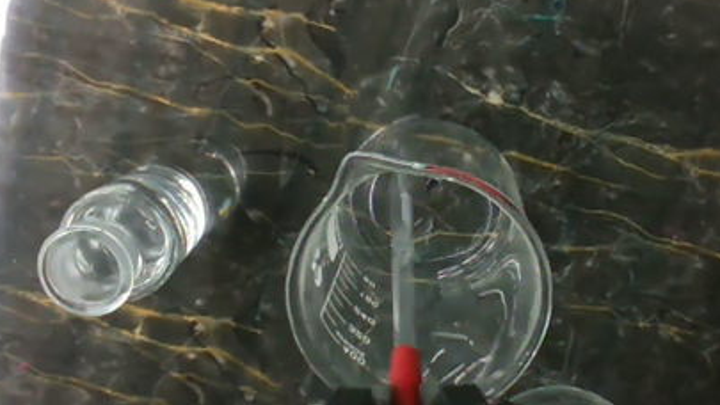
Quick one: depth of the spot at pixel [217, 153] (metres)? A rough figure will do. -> Approximately 0.36 m
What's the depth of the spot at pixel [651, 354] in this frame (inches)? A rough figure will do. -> Approximately 14 in
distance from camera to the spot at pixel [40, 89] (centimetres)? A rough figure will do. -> Approximately 36 cm
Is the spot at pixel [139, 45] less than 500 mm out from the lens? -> Yes
